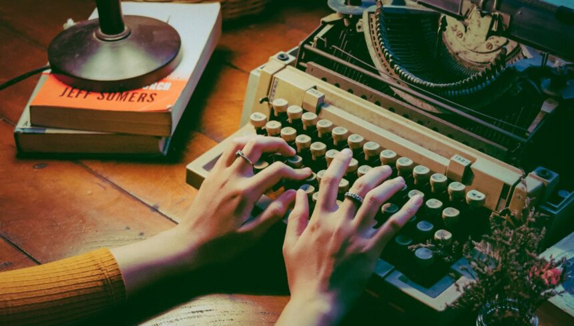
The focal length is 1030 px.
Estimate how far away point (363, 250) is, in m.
0.863
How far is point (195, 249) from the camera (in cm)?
90.6
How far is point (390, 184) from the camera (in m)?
0.892
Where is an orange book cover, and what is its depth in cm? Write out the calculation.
Pixel: (111, 101)
Edges: (34, 98), (178, 97)
Size in the image = √((178 − 34)² + (98 − 97)²) = 144 px
Physical size ≈ 14.9 cm
Depth = focal length × physical size / size in the image = 1030 × 14.9 / 144 = 106.6 cm
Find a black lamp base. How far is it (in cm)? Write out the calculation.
Pixel: (115, 55)
Edges: (49, 61), (179, 49)
Size in the image = √((179 − 49)² + (61 − 49)²) = 131 px
Physical size ≈ 13.8 cm
Depth = focal length × physical size / size in the image = 1030 × 13.8 / 131 = 108.5 cm
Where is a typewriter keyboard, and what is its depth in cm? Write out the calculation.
Pixel: (436, 189)
Edges: (254, 113), (462, 241)
Size in the image = √((462 − 254)² + (241 − 113)²) = 244 px
Physical size ≈ 22.0 cm
Depth = focal length × physical size / size in the image = 1030 × 22.0 / 244 = 92.9 cm
